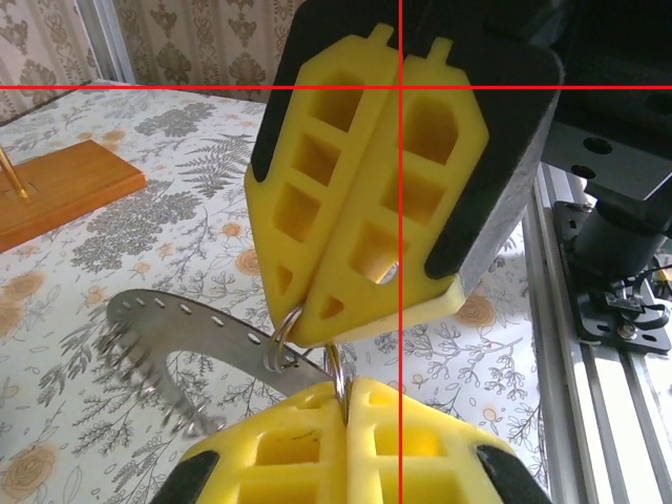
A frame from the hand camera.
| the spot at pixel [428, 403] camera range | 11.5 in |
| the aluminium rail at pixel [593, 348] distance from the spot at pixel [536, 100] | 13.5 in |
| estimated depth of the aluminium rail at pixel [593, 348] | 13.2 in |
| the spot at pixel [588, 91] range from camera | 3.4 in |
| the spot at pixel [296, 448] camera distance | 2.9 in |
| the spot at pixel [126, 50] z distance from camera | 28.7 in |
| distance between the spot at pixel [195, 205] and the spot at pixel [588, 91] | 16.7 in |
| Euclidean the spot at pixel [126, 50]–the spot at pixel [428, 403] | 30.9 in |
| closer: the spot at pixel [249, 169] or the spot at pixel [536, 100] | the spot at pixel [536, 100] |
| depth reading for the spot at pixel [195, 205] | 17.8 in |
